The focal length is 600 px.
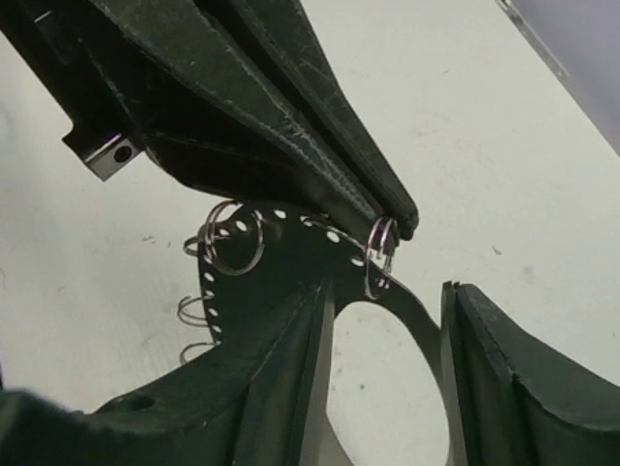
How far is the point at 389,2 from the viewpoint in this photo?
79.5 cm

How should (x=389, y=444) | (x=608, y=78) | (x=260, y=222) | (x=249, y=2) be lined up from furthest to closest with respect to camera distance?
(x=608, y=78) → (x=389, y=444) → (x=260, y=222) → (x=249, y=2)

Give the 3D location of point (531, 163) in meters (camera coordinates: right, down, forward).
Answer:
(0.261, -0.082, 0.671)

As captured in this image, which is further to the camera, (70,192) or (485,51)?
(485,51)

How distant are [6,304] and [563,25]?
78.2 cm

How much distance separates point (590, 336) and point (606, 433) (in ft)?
1.852

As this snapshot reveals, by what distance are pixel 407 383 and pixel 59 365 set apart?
0.802 feet

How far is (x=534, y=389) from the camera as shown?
7.4 cm

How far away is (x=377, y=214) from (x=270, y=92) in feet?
0.137

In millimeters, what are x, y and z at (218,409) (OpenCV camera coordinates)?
(-10, 20, 72)

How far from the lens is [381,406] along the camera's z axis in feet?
1.465

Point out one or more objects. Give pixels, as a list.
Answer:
- keyring (262,244)

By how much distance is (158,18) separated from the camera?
140mm

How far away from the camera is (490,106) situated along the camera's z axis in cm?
71.6

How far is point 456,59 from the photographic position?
75.6cm

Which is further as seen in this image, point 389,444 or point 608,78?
point 608,78

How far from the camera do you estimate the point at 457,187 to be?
0.613 m

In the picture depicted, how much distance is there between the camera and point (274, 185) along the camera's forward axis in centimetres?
17.4
